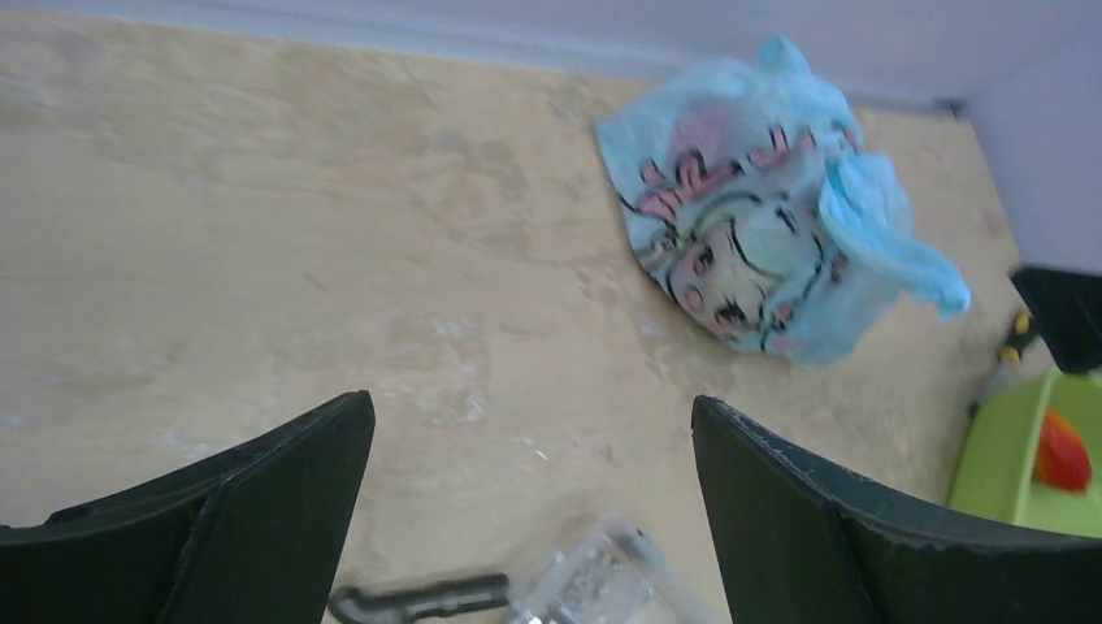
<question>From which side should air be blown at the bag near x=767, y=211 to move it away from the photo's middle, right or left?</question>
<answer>Left</answer>
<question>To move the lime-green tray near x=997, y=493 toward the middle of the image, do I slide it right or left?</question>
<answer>Left</answer>
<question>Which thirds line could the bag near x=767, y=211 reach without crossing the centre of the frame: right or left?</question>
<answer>Right</answer>
